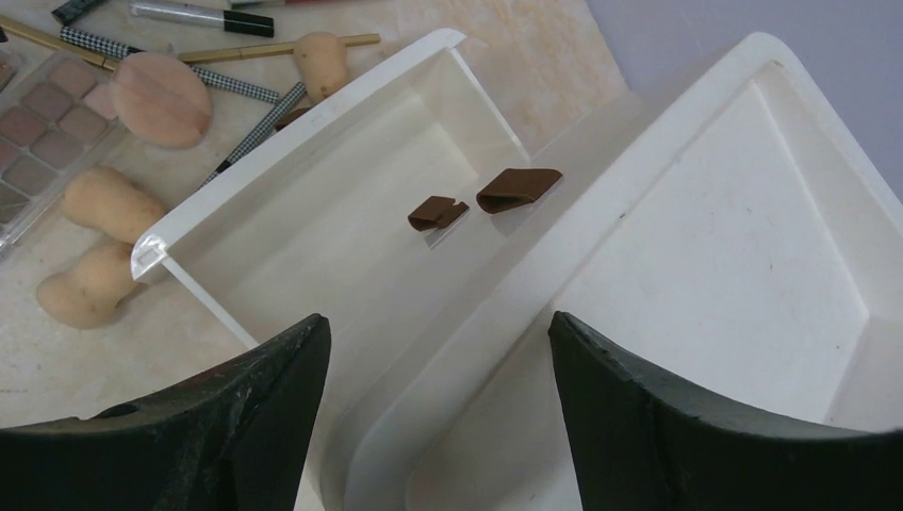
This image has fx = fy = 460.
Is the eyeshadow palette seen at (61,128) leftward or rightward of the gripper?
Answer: Left
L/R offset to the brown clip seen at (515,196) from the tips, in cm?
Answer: 3.1 centimeters to the right
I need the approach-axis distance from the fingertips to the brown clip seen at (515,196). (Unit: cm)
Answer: 6.2 centimeters
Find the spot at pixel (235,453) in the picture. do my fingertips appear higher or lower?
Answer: Higher
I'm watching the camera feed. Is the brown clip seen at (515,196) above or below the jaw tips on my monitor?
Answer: Above
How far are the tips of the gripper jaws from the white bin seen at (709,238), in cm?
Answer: 12.6 centimeters
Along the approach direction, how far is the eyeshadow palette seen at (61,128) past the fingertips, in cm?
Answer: 16.6 centimeters
